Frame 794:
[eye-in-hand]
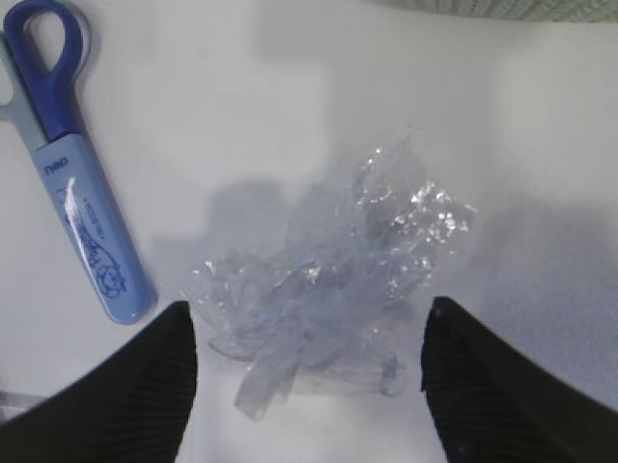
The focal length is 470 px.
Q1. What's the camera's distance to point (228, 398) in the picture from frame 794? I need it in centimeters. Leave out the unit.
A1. 15.4

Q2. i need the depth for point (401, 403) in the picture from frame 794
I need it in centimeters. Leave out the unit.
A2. 14.5

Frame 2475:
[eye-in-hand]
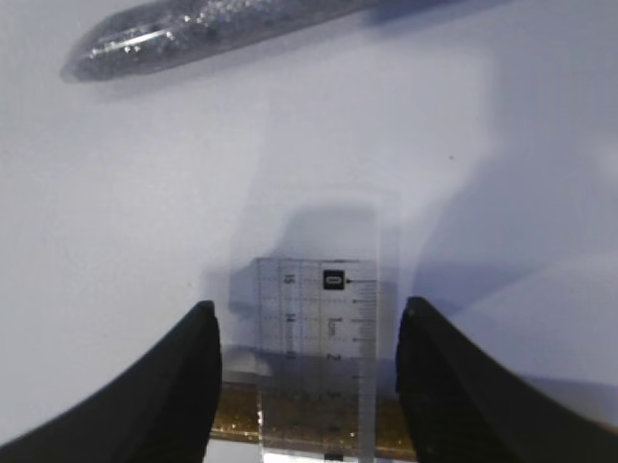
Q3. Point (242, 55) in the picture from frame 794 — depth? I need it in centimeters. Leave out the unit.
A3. 16.5

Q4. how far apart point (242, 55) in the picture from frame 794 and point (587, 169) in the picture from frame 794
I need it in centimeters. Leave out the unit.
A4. 11.6

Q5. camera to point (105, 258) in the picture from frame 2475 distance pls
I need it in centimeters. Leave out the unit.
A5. 13.3

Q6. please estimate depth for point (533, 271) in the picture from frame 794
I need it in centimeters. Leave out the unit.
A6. 14.2

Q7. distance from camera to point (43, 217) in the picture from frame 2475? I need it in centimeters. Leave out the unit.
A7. 13.3

